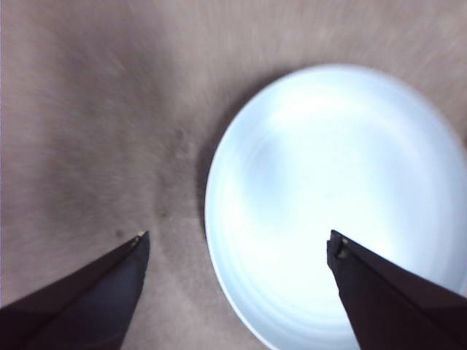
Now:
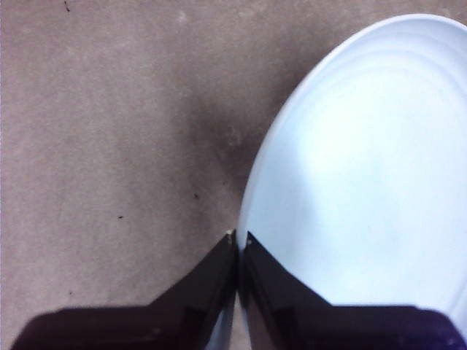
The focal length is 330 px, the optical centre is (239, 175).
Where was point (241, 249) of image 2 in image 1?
on the gripper
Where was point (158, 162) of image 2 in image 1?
[65, 171]
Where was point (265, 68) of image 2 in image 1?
[235, 52]
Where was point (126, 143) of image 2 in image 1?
[11, 135]
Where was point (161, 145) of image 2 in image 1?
[72, 144]
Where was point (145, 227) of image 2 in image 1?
[36, 274]
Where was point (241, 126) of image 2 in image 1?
[198, 130]
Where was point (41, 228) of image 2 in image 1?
out of view
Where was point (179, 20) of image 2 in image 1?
out of view
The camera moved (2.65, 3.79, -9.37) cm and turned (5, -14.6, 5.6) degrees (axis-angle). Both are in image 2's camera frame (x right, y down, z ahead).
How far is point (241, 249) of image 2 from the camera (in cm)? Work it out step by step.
In image 1: it moves with the camera, so can't triangulate
Estimated depth ≈ 11.5 cm
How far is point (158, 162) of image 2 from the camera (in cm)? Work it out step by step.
In image 1: (65, 171)
Lens distortion: small
Without the rotation = (65, 171) rotated by (-5, 14.6, -5.6) degrees = (163, 211)
Parallax in y = 211 - 162 = 49 px
Pixels from centre = 211 - 175 = 36 px
Depth = (focal length · move down - pixels from centre · move ahead) / parallax = (330 · 3.79 - 36 · (-9.37)) / 49 = (1250.7 - (-337.32)) / 49 = 1588.02 / 49 = 32.4 cm
